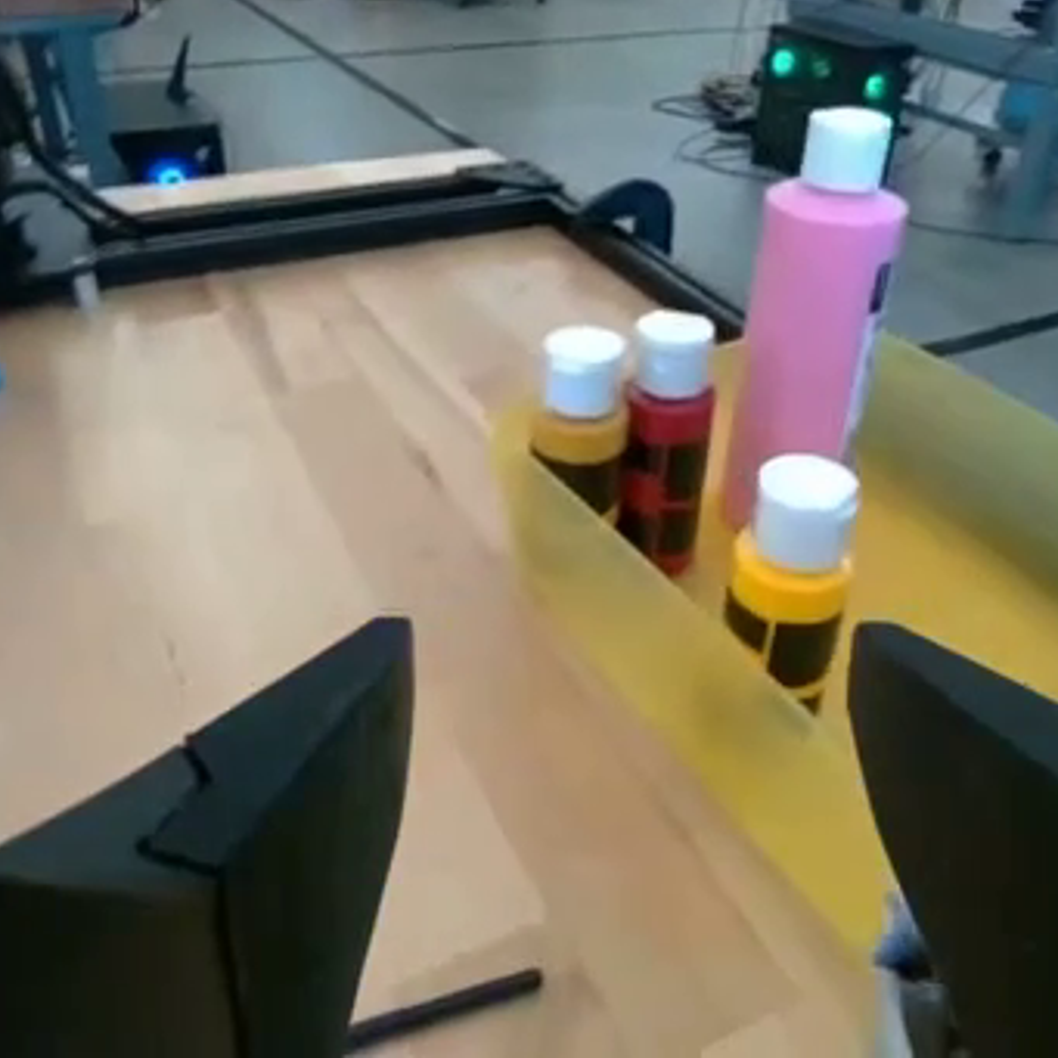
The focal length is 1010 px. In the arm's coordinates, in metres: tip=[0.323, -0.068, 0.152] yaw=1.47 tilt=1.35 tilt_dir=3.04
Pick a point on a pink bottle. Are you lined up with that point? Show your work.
Pink bottle: pixel (817, 311)
Where the gripper would land if lowered straight down: below the picture
Gap right in the picture ≈ 0.084 m
Gap up in the picture ≈ 0.253 m
Picture right, in the arm's axes = (cos(yaw), sin(yaw)) = (cos(1.47), sin(1.47)) = (0.101, 0.995)
Picture up, in the arm's axes = (-sin(yaw), cos(yaw)) = (-0.995, 0.101)
Move = gap right × picture right + gap up × picture up = 0.084 × (0.101, 0.995) + 0.253 × (-0.995, 0.101) = (-0.243, 0.109) m
New position = tip + move = (0.323, -0.068) + (-0.243, 0.109) = (0.080, 0.041) m
Length of the move = √((-0.243)² + 0.109²) = 0.266 m
Lined up (within 0.02 m)? 0.266 ≥ 0.02, so no
